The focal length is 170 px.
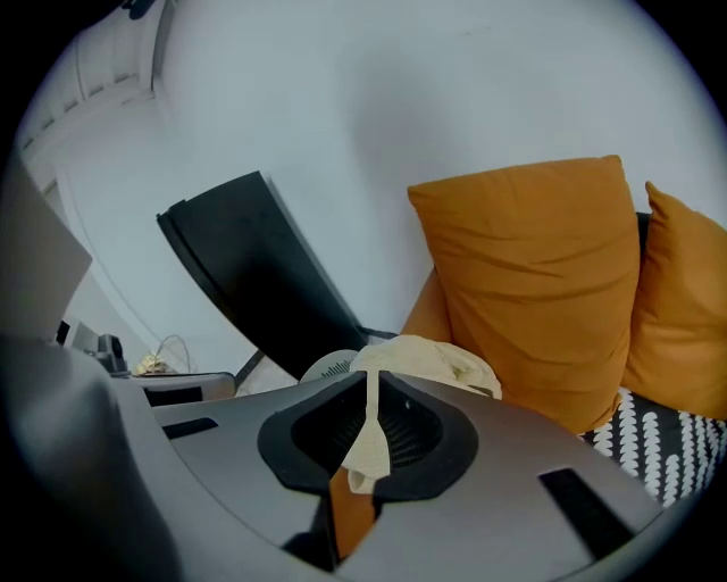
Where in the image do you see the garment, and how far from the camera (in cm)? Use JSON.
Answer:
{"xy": [436, 362], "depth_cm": 22.1}

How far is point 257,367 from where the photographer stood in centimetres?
127.3

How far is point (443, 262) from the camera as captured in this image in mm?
259

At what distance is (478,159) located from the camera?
0.807 feet

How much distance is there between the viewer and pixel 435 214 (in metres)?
0.249

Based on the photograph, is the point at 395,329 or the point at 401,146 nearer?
the point at 401,146

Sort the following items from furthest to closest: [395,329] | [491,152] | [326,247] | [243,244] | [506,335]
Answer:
[395,329], [326,247], [243,244], [491,152], [506,335]

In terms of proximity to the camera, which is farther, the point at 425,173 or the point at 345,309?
the point at 345,309

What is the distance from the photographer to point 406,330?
314 millimetres

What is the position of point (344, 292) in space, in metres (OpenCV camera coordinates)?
(-0.120, 0.006, 0.822)

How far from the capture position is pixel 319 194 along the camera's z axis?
498 millimetres

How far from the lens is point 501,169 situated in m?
0.190

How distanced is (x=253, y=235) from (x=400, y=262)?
0.498 metres

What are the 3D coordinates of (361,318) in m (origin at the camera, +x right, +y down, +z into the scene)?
(-0.042, 0.147, 0.913)

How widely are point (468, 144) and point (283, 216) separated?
2.038ft

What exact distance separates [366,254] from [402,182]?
0.265m

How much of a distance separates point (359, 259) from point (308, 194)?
0.286 meters

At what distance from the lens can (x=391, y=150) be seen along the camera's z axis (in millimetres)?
320
